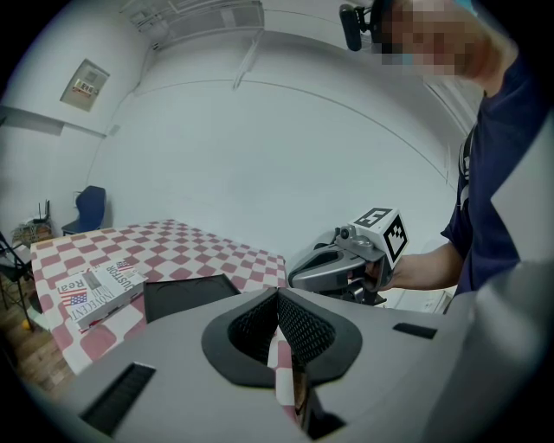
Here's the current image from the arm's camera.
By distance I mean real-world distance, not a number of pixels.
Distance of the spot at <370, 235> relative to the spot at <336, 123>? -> About 112.4 cm
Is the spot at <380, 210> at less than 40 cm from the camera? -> Yep
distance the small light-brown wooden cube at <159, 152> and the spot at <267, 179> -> Not in this picture
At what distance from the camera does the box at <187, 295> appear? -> About 26.6 cm
